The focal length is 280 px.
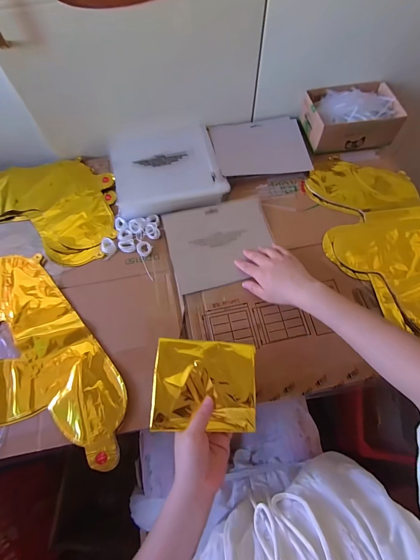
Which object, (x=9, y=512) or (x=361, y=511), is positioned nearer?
(x=361, y=511)

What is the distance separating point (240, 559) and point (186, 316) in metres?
0.309

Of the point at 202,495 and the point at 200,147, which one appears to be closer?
the point at 202,495

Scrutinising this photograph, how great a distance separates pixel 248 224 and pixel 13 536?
100.7 cm

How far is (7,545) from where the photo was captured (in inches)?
28.52

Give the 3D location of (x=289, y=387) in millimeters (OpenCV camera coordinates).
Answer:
(125, 170, 440)

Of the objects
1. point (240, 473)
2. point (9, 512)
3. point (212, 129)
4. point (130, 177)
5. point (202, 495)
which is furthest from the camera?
point (9, 512)

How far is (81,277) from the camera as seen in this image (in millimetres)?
515

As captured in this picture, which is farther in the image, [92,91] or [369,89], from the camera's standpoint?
[369,89]

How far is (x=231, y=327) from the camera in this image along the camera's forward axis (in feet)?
1.567

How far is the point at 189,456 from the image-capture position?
336 mm

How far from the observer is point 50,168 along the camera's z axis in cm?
63.5

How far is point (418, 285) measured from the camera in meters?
0.499

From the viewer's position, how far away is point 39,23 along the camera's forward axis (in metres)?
0.444

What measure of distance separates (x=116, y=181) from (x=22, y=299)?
28.7 cm

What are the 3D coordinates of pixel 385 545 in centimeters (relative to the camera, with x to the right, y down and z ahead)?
(14.4, 21.7, 22.9)

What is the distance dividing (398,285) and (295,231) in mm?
207

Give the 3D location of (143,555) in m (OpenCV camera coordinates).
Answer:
(-0.075, 0.312, 0.317)

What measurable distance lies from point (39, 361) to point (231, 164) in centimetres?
52.6

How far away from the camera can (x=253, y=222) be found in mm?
550

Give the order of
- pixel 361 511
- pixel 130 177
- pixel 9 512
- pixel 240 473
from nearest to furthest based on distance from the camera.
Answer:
pixel 361 511 → pixel 240 473 → pixel 130 177 → pixel 9 512

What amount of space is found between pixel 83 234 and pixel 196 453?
43.2 cm

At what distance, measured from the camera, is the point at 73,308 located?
49.0cm
